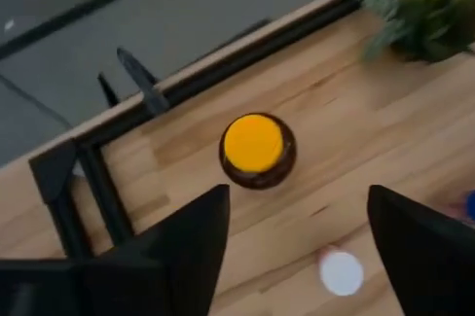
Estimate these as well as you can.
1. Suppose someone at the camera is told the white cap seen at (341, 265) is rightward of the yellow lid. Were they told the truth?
yes
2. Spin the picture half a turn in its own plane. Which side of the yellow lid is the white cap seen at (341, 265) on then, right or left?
left
